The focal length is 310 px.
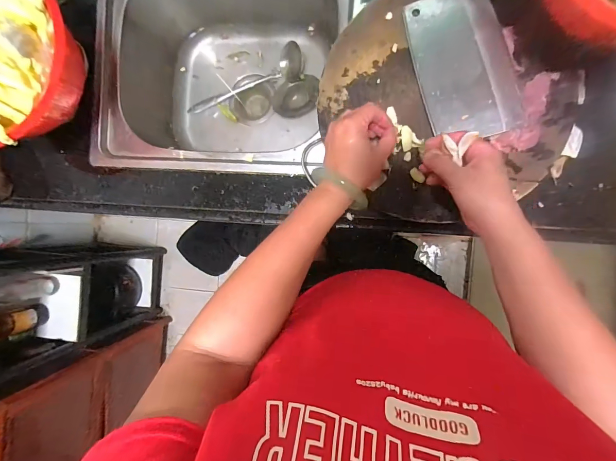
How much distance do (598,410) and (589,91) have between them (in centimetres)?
40.5

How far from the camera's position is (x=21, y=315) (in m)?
0.856

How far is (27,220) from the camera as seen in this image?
1.088m

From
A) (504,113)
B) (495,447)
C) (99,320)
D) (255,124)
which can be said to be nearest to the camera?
(495,447)

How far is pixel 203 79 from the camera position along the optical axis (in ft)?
2.285

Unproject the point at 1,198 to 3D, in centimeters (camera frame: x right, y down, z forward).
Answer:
(-55.3, -5.8, 55.5)

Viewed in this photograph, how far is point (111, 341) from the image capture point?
3.496ft

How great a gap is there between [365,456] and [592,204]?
1.572ft

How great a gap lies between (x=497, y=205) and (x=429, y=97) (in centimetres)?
18.6

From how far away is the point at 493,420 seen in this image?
0.603 ft

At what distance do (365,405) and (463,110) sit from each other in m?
0.376

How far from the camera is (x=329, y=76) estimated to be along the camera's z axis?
0.433 meters

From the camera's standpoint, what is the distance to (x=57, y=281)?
93.5 cm

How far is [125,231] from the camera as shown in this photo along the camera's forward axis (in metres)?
1.397

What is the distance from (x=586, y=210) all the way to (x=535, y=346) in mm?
262

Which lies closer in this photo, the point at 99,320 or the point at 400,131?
the point at 400,131

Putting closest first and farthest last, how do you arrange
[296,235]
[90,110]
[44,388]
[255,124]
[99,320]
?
[296,235] → [90,110] → [255,124] → [44,388] → [99,320]

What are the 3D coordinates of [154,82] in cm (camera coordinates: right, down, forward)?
(-31.6, -30.5, 63.3)

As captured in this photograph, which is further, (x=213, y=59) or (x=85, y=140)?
(x=213, y=59)

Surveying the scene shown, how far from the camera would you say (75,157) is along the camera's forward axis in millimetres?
532

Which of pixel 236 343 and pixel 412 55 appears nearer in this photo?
pixel 236 343

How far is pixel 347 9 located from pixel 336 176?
0.321 metres

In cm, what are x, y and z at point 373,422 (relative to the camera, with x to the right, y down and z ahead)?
(3.7, 10.9, 17.5)
